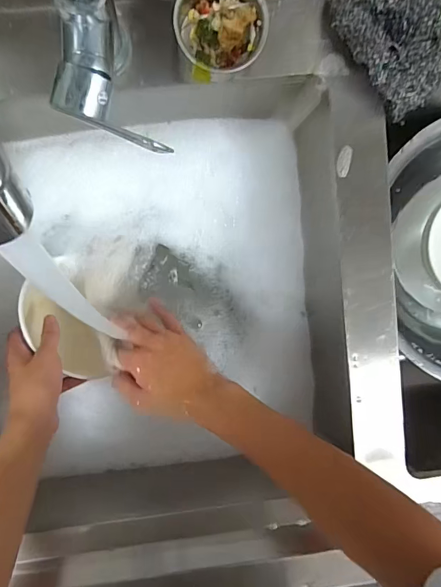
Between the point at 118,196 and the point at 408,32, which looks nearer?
the point at 408,32

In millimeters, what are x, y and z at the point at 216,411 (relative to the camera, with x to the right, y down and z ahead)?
(-4, 114, 386)

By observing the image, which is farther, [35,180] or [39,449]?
[35,180]

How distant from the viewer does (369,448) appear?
406mm

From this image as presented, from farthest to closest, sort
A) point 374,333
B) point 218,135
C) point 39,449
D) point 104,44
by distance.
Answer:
point 218,135 → point 374,333 → point 39,449 → point 104,44

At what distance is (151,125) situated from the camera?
471mm

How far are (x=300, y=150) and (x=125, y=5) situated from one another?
0.733 feet

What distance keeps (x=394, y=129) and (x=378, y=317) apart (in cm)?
26.6

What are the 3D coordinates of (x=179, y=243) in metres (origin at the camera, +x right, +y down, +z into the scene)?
(-0.051, -0.060, 0.496)

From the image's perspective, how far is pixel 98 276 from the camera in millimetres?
473

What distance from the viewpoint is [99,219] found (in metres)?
0.487

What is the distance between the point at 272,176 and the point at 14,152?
30.0cm

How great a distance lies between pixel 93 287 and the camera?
0.474m

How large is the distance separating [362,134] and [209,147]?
15.8 centimetres

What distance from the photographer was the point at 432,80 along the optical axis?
0.378 m

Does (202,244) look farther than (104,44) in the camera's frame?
Yes

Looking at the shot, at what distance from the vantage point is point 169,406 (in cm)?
39.0

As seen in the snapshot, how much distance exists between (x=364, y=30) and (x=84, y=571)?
0.597 metres

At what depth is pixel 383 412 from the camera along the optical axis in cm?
40.9

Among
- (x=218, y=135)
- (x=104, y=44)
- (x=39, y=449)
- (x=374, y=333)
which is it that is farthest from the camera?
(x=218, y=135)

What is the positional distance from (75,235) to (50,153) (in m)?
0.096

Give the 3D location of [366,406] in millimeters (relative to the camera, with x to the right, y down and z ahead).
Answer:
(142, 112, 405)

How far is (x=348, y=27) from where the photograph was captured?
0.369 meters
